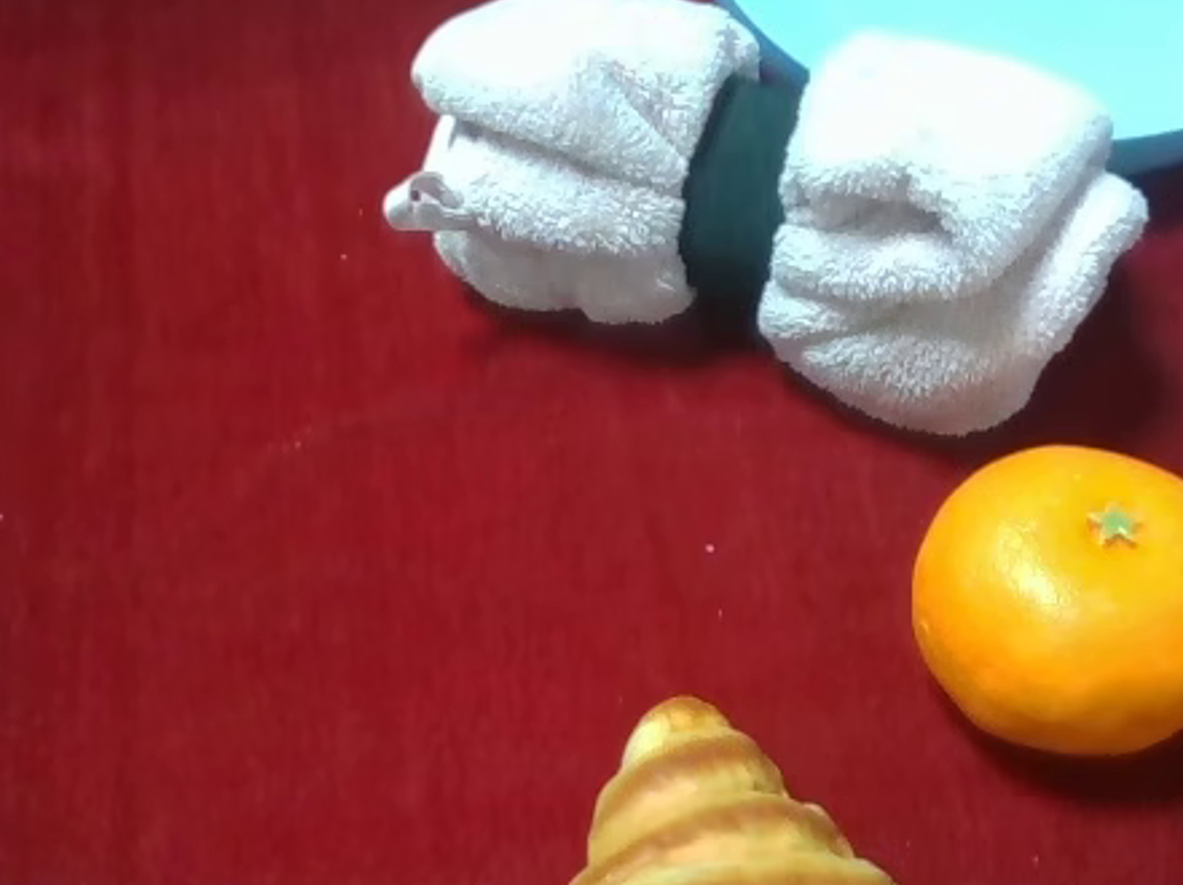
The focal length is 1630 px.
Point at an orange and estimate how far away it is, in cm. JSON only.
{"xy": [1079, 569], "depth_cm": 36.8}
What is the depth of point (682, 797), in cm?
36.1
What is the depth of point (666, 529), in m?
0.441
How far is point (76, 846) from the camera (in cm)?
39.3
